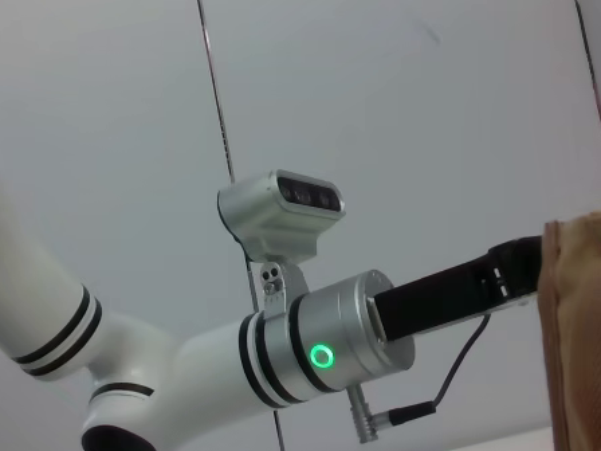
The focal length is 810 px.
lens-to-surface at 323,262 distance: 83.2 centimeters
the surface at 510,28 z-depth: 86.7 centimeters
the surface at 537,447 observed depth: 81.3 centimeters
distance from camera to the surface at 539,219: 86.7 centimeters
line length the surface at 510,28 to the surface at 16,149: 52.3 centimeters
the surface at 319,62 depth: 83.5 centimeters
